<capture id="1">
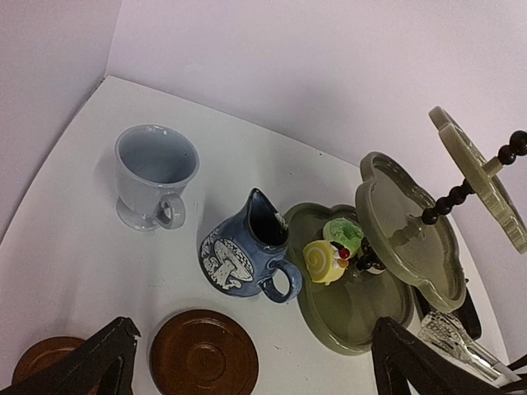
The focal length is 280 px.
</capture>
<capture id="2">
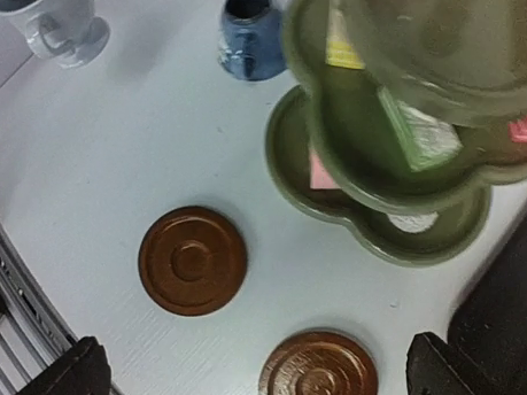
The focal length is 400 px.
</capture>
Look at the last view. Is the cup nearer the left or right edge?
left
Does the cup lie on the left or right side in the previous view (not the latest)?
left
